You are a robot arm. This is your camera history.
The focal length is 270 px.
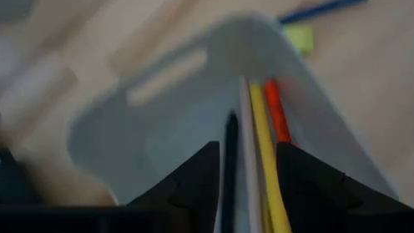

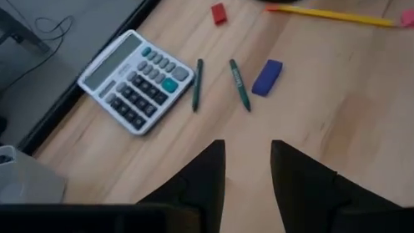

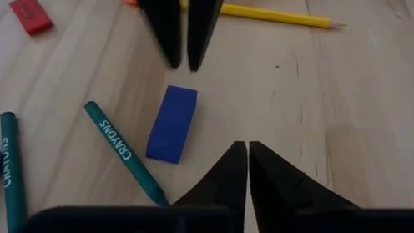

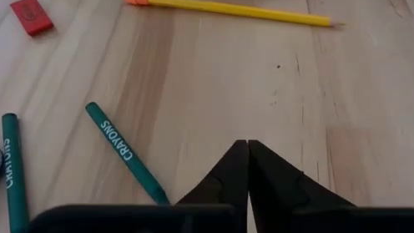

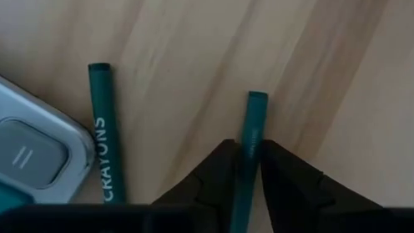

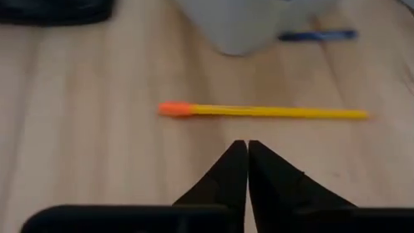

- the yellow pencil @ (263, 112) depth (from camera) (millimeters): 216
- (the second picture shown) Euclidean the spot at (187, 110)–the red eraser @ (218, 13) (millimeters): 177
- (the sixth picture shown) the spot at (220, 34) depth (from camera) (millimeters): 225
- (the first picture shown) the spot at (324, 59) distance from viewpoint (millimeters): 211
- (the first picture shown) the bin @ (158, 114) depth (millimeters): 211
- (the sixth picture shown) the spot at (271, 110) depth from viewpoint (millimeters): 217
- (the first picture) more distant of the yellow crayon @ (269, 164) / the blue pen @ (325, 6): blue pen
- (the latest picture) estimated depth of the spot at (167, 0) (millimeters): 265
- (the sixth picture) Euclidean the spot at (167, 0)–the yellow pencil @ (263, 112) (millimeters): 146
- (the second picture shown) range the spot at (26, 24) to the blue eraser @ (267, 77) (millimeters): 3541
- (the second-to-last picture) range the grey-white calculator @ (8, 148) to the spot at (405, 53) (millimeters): 137
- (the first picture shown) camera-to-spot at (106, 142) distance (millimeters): 183
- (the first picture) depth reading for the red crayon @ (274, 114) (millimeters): 196
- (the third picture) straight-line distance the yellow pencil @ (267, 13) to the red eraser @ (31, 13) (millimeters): 193
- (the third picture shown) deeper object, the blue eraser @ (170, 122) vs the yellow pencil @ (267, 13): yellow pencil
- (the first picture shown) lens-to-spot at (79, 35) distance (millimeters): 271
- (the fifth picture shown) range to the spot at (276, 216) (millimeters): 85
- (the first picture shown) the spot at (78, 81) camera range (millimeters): 264
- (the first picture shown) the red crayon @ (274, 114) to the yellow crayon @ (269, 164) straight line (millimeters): 39
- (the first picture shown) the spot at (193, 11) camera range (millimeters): 245
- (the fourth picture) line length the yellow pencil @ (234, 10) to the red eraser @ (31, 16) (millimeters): 165
